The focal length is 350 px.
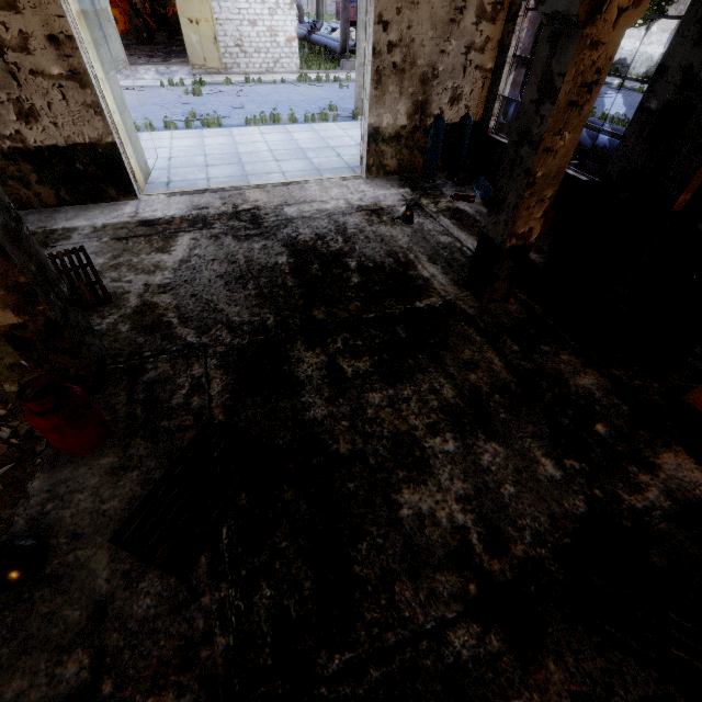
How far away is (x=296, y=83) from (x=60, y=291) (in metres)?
20.8

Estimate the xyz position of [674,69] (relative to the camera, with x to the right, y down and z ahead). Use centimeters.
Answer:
(489, -426, 532)

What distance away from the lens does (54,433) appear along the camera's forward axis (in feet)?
10.8

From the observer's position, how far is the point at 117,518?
3.25 m

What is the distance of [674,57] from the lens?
5.29 metres

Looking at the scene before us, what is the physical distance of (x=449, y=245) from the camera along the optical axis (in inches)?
277

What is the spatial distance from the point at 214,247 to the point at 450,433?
548 cm

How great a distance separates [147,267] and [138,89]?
56.2ft

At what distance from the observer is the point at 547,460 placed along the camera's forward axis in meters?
3.79

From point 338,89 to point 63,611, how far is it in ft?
74.7

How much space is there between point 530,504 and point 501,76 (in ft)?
31.6

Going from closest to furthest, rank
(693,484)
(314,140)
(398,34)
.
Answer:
(693,484), (398,34), (314,140)

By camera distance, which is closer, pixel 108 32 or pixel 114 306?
pixel 114 306

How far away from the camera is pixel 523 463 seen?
375cm

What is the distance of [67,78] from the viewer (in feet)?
21.1

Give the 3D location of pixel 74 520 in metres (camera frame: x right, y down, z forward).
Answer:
(-2.54, 1.56, 3.22)

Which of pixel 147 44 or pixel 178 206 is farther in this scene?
pixel 147 44

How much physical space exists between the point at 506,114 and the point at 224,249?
1017cm

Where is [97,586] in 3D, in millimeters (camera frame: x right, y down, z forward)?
(-2081, 1928, 2877)

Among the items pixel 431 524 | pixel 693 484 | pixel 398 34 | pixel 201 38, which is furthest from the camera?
pixel 201 38

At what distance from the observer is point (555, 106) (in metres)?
3.78

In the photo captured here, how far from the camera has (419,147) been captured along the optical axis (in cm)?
935

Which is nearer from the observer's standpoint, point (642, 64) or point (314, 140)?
point (314, 140)
